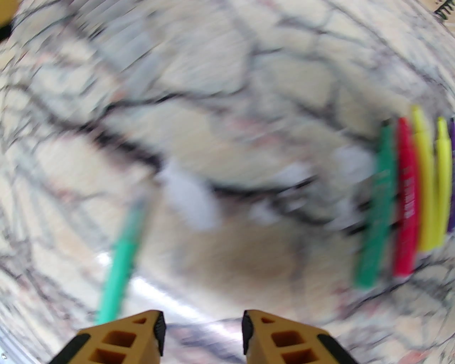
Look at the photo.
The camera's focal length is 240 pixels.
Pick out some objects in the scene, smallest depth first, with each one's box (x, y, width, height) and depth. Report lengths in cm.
- green marker: [355, 121, 42, 168]; 11.9 cm
- green marker: [96, 197, 51, 128]; 14.3 cm

